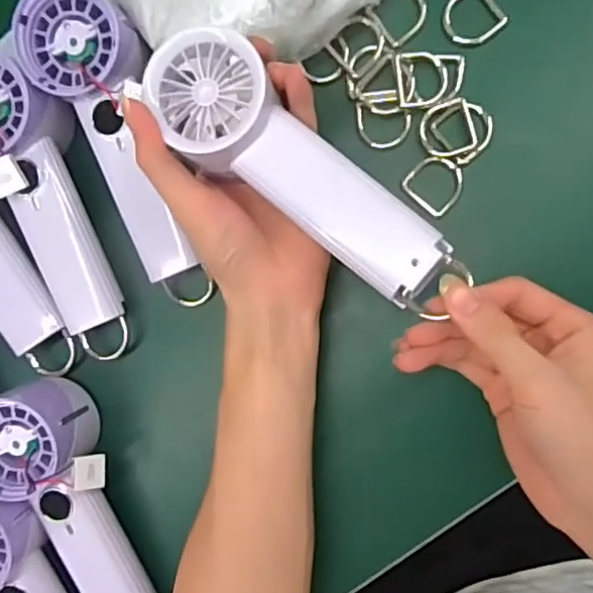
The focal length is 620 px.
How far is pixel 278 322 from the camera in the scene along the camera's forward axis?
0.345 meters

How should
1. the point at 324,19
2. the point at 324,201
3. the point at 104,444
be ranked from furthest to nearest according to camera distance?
the point at 104,444
the point at 324,19
the point at 324,201

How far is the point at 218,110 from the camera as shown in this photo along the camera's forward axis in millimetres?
320

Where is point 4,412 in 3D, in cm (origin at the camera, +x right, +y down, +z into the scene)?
(-17.3, 7.0, 36.5)

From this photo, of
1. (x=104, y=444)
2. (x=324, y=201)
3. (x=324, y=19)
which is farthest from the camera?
(x=104, y=444)

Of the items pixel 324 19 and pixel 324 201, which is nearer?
pixel 324 201

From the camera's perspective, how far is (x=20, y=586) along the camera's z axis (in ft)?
1.216

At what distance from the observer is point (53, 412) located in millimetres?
369

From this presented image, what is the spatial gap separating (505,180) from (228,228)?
8.67 inches

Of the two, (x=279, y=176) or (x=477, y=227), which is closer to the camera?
(x=279, y=176)

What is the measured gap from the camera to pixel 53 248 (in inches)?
15.63

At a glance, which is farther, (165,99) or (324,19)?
(324,19)

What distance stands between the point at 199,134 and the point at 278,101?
0.046 m

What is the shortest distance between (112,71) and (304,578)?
12.29 inches

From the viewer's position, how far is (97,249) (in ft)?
1.328

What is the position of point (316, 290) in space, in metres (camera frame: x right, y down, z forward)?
(0.011, -0.002, 0.355)

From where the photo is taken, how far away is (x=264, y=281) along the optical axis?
0.338 m

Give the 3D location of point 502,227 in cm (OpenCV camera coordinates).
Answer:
(14.7, -4.8, 44.6)

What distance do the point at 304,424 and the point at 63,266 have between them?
18.3 cm

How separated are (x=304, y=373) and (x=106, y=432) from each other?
0.153 m

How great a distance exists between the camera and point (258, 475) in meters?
0.341

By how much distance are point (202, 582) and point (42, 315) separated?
0.196 metres

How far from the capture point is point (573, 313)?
0.301 m
